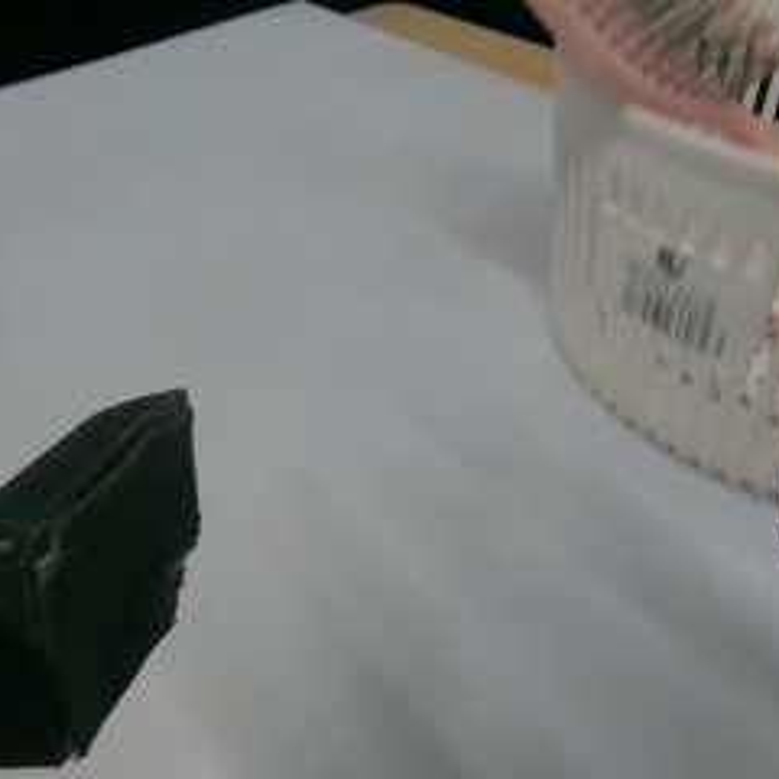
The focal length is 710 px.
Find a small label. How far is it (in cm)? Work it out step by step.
Pixel: (702, 306)
Endpoints: (598, 253), (759, 338)
Apparent size = sqrt((759 - 598)**2 + (338 - 253)**2) = 182 px
Actual size ~ 4.7 cm
Distance = focal length * actual size / apparent size = 710 * 4.7 / 182 = 18.3 cm
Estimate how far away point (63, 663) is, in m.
0.063
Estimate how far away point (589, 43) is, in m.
0.155
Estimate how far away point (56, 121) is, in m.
0.422
